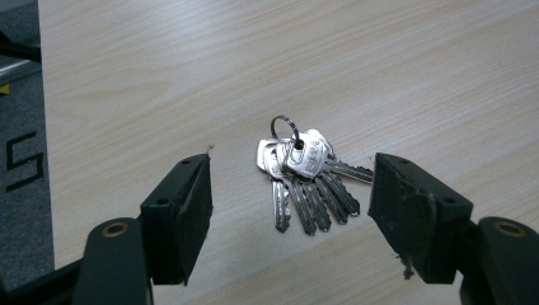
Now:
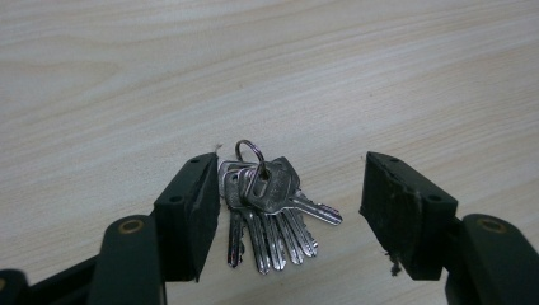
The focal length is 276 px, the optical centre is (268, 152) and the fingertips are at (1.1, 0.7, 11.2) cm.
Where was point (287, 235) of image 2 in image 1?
[329, 197]
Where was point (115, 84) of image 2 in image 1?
[167, 97]
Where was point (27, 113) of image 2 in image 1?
[103, 129]
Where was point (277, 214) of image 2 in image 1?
[316, 178]
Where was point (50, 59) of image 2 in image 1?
[118, 88]
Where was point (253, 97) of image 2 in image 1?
[281, 89]
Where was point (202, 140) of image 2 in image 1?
[243, 127]
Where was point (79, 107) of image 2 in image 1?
[141, 118]
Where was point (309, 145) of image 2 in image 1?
[337, 120]
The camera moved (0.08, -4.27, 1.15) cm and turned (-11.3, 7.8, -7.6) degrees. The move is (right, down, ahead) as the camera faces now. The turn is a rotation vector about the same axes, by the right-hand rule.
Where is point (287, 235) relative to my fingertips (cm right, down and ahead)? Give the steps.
In image 1: (329, 197)
Lens distortion: small
Without the rotation = (329, 197) rotated by (11.3, -7.8, 7.6) degrees = (287, 147)
Shift in y = 147 - 235 = -88 px
Pixels from centre = 147 - 152 = -5 px
Depth = (focal length × move down - pixels from centre × move ahead) / shift = (276 × (-4.27) - (-5) × 1.15) / (-88) = (-1178.52 - (-5.75)) / (-88) = -1172.77 / (-88) = 13.3 cm
Right of the camera = (x - centre x) × depth / focal length = (287 - 268) × 13.3 / 276 = 0.9 cm
Down from the camera = (y - centre y) × depth / focal length = (235 - 152) × 13.3 / 276 = 4.0 cm
From the fingertips = (right, down, depth) - fingertips = (0.9, 4.0, 13.3) - (1.1, 0.7, 11.2) = (-0.2, 3.3, 2.1) cm
Would closing now pinch that exact spot? no
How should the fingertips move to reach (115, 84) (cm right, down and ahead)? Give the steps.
In image 1: (167, 97)
Lens distortion: small
Without the rotation = (167, 97) rotated by (11.3, -7.8, 7.6) degrees = (126, 14)
Shift in y = 14 - 84 = -70 px
Pixels from centre = 14 - 152 = -138 px
Depth = (focal length × move down - pixels from centre × move ahead) / shift = (276 × (-4.27) - (-138) × 1.15) / (-70) = (-1178.52 - (-158.7)) / (-70) = -1019.82 / (-70) = 14.6 cm
Right of the camera = (x - centre x) × depth / focal length = (115 - 268) × 14.6 / 276 = -8.1 cm
Down from the camera = (y - centre y) × depth / focal length = (84 - 152) × 14.6 / 276 = -3.6 cm
From the fingertips = (right, down, depth) - fingertips = (-8.1, -3.6, 14.6) - (1.1, 0.7, 11.2) = (-9.2, -4.3, 3.4) cm
Would closing now pinch that exact spot? no
